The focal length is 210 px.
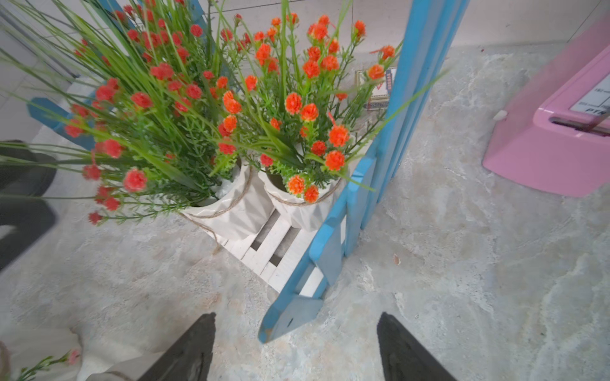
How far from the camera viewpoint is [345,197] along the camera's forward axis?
130mm

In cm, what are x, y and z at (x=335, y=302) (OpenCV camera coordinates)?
(4.3, 10.8, 24.1)

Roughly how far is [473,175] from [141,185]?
33.3 centimetres

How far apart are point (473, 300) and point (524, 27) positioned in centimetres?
37.1

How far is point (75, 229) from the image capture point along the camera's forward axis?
0.369 metres

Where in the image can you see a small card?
[376, 89]

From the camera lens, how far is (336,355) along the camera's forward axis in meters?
0.223

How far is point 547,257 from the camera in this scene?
215 millimetres

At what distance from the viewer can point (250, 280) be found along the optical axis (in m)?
0.270

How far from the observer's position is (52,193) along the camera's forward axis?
1.376 ft

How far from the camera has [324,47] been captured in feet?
0.409

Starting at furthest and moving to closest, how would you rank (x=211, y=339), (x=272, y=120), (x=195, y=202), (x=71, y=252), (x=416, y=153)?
1. (x=71, y=252)
2. (x=416, y=153)
3. (x=195, y=202)
4. (x=272, y=120)
5. (x=211, y=339)

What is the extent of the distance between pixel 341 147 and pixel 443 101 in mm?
270

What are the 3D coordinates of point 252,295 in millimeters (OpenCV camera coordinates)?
(-55, 110, 263)

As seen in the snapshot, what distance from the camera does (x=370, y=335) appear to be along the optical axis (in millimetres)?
223

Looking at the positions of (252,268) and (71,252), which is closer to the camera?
(252,268)

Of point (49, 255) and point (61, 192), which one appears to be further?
point (61, 192)

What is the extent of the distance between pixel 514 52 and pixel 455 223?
274 mm
